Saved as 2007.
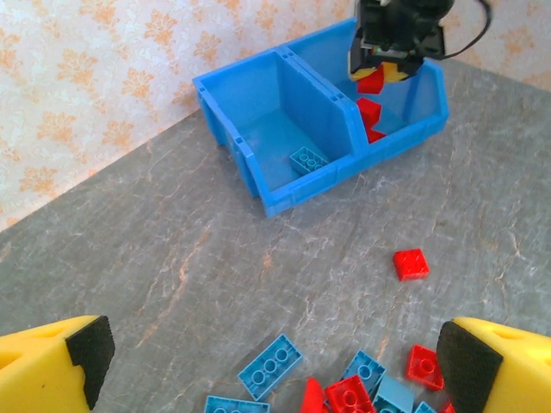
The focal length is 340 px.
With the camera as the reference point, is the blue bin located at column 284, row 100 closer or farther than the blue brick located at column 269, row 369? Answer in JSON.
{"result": "farther"}

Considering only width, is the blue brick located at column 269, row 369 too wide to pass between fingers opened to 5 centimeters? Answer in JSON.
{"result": false}

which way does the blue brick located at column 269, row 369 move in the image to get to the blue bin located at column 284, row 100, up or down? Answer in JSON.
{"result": "up"}

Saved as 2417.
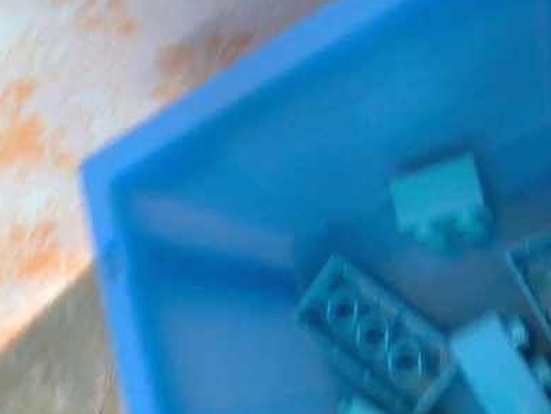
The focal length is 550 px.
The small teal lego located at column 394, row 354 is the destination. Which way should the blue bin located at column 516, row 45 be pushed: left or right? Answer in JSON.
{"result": "left"}

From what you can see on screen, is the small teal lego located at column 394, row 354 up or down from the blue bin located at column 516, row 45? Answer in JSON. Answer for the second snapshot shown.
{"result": "down"}

